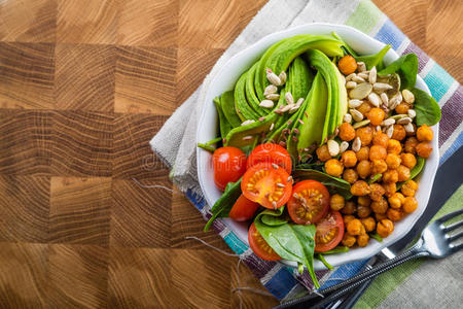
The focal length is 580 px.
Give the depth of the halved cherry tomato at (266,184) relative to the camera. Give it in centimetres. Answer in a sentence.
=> Its depth is about 34.6 centimeters.
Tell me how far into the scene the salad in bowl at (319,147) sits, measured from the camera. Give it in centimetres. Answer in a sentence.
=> It's roughly 36.8 centimeters from the lens.
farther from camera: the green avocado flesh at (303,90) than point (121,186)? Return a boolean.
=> False
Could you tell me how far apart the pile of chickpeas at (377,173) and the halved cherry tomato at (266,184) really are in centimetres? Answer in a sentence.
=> I'd say 7.0 centimeters.
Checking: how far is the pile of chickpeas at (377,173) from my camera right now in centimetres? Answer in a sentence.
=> Its depth is about 35.7 centimeters.
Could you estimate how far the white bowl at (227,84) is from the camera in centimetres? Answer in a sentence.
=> The depth is 38.6 centimeters.
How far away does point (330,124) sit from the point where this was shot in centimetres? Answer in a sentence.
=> The depth is 35.9 centimeters.
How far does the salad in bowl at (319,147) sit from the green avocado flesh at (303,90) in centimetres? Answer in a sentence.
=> It's about 3.8 centimeters.
